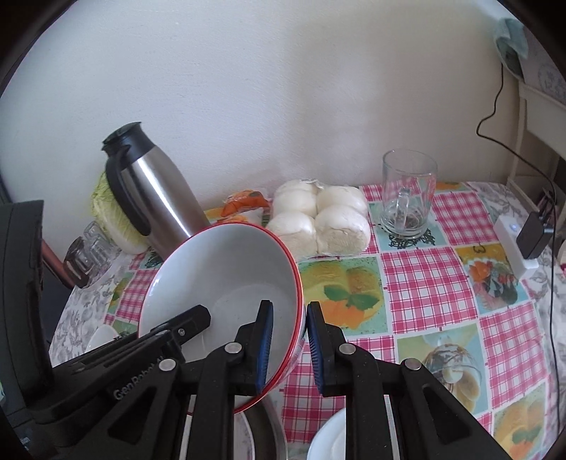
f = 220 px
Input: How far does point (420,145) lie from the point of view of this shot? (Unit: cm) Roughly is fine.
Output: ~36 centimetres.
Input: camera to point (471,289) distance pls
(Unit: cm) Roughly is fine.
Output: ~21 centimetres.
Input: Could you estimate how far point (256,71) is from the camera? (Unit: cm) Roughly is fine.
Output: ~29 centimetres.
